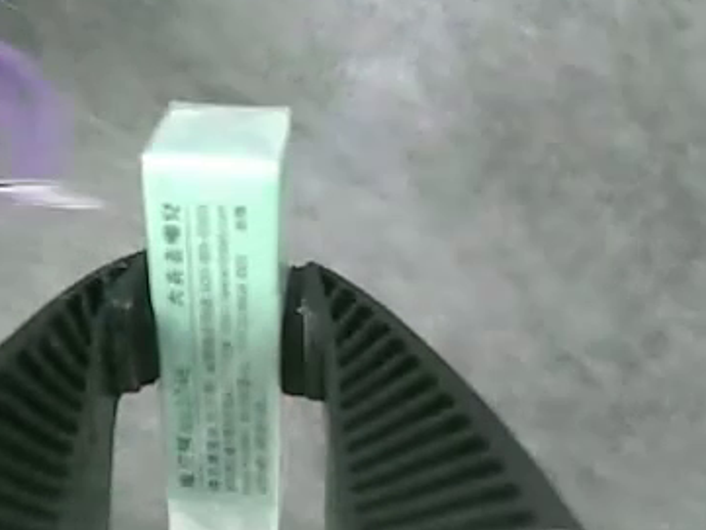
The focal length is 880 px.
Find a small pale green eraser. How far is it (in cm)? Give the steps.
Pixel: (218, 190)
Edges: (155, 321), (280, 325)
Apparent size = √((280 − 155)² + (325 − 321)²) = 125 px
Real size ≈ 1.6 cm
Depth = focal length × real size / apparent size = 880 × 1.6 / 125 = 11.3 cm
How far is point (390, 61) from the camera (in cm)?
28.3
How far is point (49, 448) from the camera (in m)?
0.09
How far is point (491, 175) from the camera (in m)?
0.29
